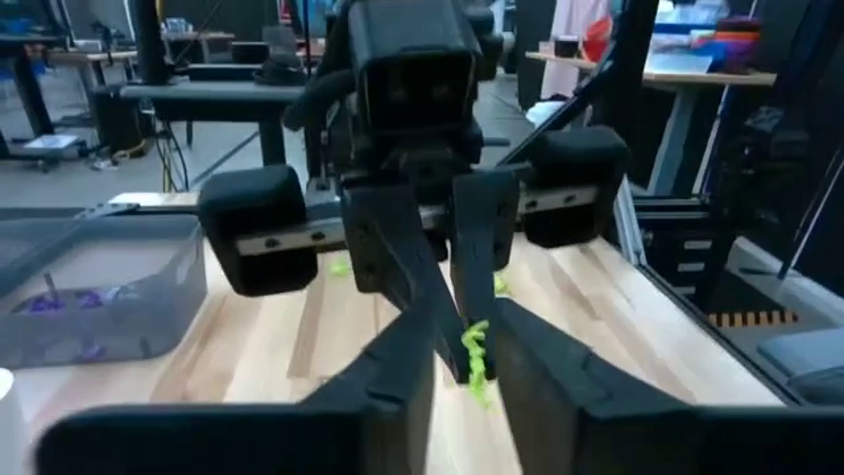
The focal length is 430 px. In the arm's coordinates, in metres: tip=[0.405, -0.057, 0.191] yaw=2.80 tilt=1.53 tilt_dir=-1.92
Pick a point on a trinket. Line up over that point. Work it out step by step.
Trinket: at (476, 355)
Where the gripper would land: below the picture
Offset right in the picture ≈ 0.007 m
Offset up in the picture ≈ 0.021 m
Picture right, in the arm's axes = (cos(yaw), sin(yaw)) = (cos(2.80), sin(2.80)) = (-0.942, 0.335)
Picture up, in the arm's axes = (-sin(yaw), cos(yaw)) = (-0.335, -0.942)
Move = offset right × picture right + offset up × picture up = 0.007 × (-0.942, 0.335) + 0.021 × (-0.335, -0.942) = (-0.014, -0.017) m
Target = tip + move = (0.405, -0.057) + (-0.014, -0.017) = (0.391, -0.074) m
Length of the move = √((-0.014)² + (-0.017)²) = 0.022 m
Lined up before moving (within 0.02 m)? 0.022 ≥ 0.02, so no
